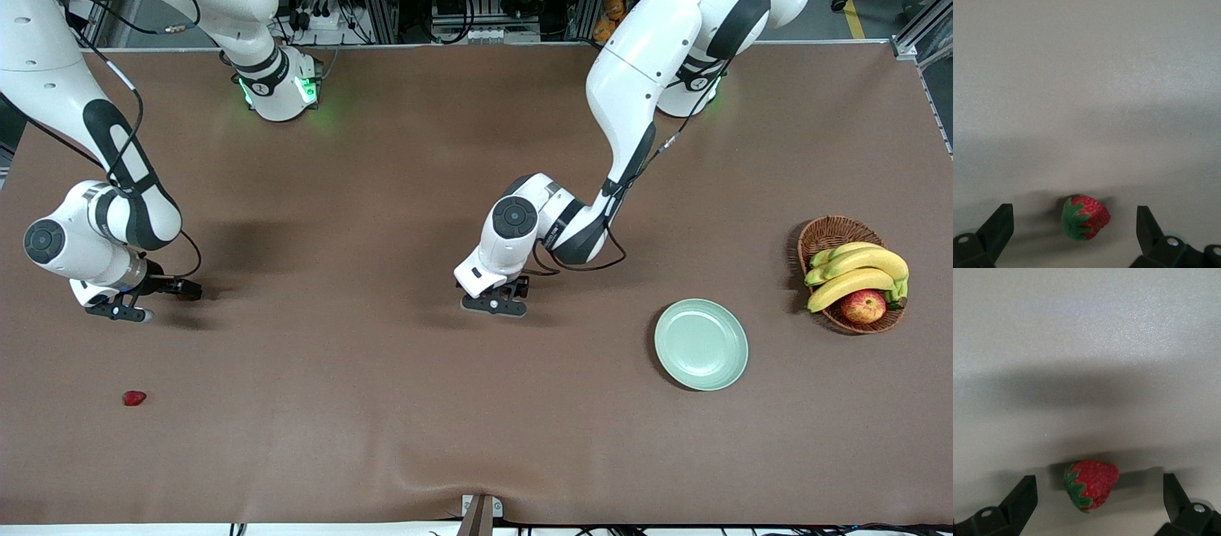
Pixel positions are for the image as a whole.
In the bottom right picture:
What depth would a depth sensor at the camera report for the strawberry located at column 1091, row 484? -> 5.2 in
